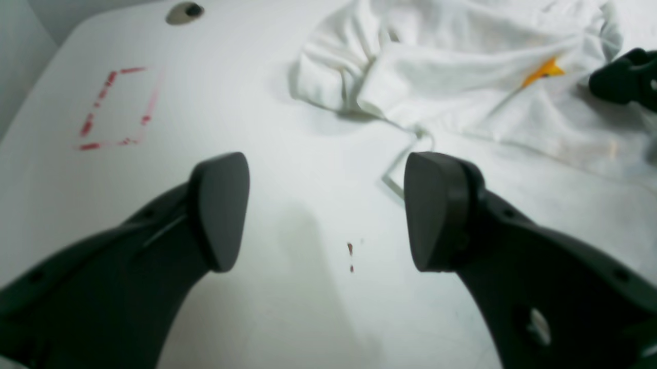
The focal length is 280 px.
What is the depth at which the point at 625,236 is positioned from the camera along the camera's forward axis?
19.6 centimetres

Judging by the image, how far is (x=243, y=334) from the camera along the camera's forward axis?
199 mm

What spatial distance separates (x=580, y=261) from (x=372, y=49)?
280 mm

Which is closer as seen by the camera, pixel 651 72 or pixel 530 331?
pixel 530 331

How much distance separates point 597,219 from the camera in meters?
0.21

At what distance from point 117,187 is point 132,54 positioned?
0.28 metres

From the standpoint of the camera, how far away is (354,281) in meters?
0.21

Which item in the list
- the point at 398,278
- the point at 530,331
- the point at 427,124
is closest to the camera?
the point at 530,331

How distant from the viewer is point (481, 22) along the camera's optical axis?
0.26 m

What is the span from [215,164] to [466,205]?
0.08 metres

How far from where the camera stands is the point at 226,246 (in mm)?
93

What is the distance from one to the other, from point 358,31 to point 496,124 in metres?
0.17

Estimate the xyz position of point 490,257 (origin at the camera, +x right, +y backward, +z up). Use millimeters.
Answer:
(42, -75, -19)

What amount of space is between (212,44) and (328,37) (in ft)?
0.75

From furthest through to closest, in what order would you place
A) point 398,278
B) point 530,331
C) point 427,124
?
point 427,124
point 398,278
point 530,331

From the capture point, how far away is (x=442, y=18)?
26.7 cm

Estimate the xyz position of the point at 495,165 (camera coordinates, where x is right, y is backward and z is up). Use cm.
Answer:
(14.2, -24.4, 1.9)

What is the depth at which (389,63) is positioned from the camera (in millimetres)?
262

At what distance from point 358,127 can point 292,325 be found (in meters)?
0.20

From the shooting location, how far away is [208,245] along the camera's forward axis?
83mm

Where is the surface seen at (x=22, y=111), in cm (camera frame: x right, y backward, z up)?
(-46.2, -40.3, 11.3)

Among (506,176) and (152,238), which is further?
(506,176)
